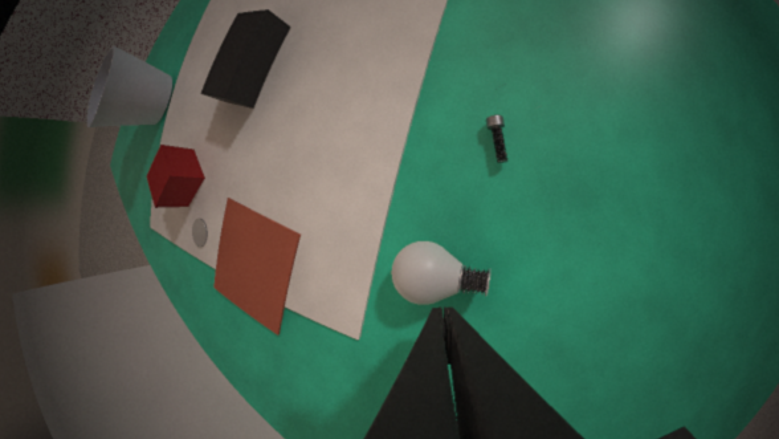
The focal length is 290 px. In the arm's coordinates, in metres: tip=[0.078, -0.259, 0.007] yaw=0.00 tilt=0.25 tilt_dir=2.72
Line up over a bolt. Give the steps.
Bolt: at (497, 137)
Going straight down, the gripper lands at: (451, 302)
Offset right in the image ≈ 0.026 m
Offset up in the image ≈ 0.085 m
Image right, in the arm's axes = (cos(yaw), sin(yaw)) = (cos(0.00), sin(0.00)) = (1.000, 0.000)
Image up, in the arm's axes = (-sin(yaw), cos(yaw)) = (0.000, 1.000)
Move = offset right * image right + offset up * image up = 0.026 * (1.000, 0.000) + 0.085 * (0.000, 1.000) = (0.026, 0.085) m
Goal = tip + move = (0.078, -0.259) + (0.026, 0.085) = (0.104, -0.174) m
Distance to move = sqrt(0.026^2 + 0.085^2) = 0.089 m
Lined up before moving (within 0.02 m)? 0.089 >= 0.02, so no
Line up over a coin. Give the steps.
Coin: at (199, 232)
Going straight down, the gripper lands at: (451, 302)
Offset right in the image ≈ -0.206 m
Offset up in the image ≈ 0.042 m
Image right, in the arm's axes = (cos(yaw), sin(yaw)) = (cos(0.00), sin(0.00)) = (1.000, 0.000)
Image up, in the arm's axes = (-sin(yaw), cos(yaw)) = (0.000, 1.000)
Move = offset right * image right + offset up * image up = -0.206 * (1.000, 0.000) + 0.042 * (0.000, 1.000) = (-0.206, 0.042) m
Goal = tip + move = (0.078, -0.259) + (-0.206, 0.042) = (-0.128, -0.217) m
Distance to move = sqrt((-0.206)^2 + 0.042^2) = 0.210 m
Lined up before moving (within 0.02 m)? 0.210 >= 0.02, so no
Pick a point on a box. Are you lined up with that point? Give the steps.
Box: at (245, 57)
Going straight down, the gripper lands at: (451, 302)
Offset right in the image ≈ -0.125 m
Offset up in the image ≈ 0.159 m
Image right, in the arm's axes = (cos(yaw), sin(yaw)) = (cos(0.00), sin(0.00)) = (1.000, 0.000)
Image up, in the arm's axes = (-sin(yaw), cos(yaw)) = (0.000, 1.000)
Move = offset right * image right + offset up * image up = -0.125 * (1.000, 0.000) + 0.159 * (0.000, 1.000) = (-0.125, 0.159) m
Goal = tip + move = (0.078, -0.259) + (-0.125, 0.159) = (-0.047, -0.100) m
Distance to move = sqrt((-0.125)^2 + 0.159^2) = 0.202 m
Lined up (within 0.02 m)? 0.202 >= 0.02, so no
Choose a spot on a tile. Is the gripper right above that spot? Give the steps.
Tile: at (255, 263)
Going straight down, the gripper lands at: (451, 302)
Offset right in the image ≈ -0.134 m
Offset up in the image ≈ 0.019 m
Image right, in the arm's axes = (cos(yaw), sin(yaw)) = (cos(0.00), sin(0.00)) = (1.000, 0.000)
Image up, in the arm's axes = (-sin(yaw), cos(yaw)) = (0.000, 1.000)
Move = offset right * image right + offset up * image up = -0.134 * (1.000, 0.000) + 0.019 * (0.000, 1.000) = (-0.134, 0.019) m
Goal = tip + move = (0.078, -0.259) + (-0.134, 0.019) = (-0.056, -0.240) m
Distance to move = sqrt((-0.134)^2 + 0.019^2) = 0.135 m
Lined up (within 0.02 m)? 0.135 >= 0.02, so no
